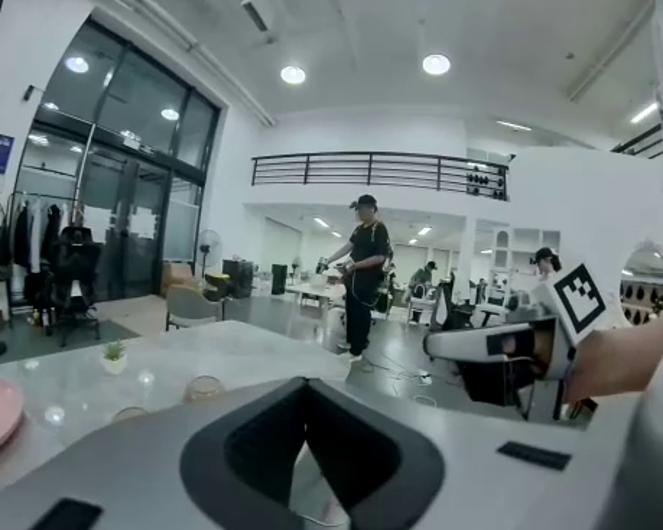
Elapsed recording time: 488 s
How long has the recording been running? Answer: 488 seconds
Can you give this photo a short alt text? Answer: Gripper's view of a bright, high-ceilinged workspace
Is pixel [380, 354] at a shallower depth than pixel [415, 98]? Answer: Yes
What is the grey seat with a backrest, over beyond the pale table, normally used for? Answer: It's a chair, normally used for sitting on.
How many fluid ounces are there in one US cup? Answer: 8 fluid ounces
So is pixel [234, 93] further from the camera than 21 feet, would you say? Answer: No
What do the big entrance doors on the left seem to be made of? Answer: They seem to be made of glass panels set in dark metal frames.
Give the depth of the bowl at [204, 387] relative to the camera. Give it in feet. Answer: 1.3
